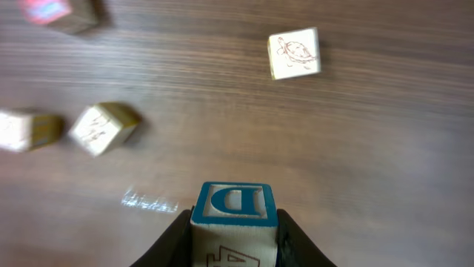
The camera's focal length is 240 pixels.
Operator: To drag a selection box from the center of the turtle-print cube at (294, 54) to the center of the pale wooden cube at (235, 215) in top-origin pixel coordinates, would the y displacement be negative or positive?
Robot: Positive
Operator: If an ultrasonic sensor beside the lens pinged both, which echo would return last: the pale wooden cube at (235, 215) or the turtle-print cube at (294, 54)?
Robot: The turtle-print cube
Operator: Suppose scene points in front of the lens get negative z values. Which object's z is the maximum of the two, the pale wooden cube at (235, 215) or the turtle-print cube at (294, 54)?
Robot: The pale wooden cube
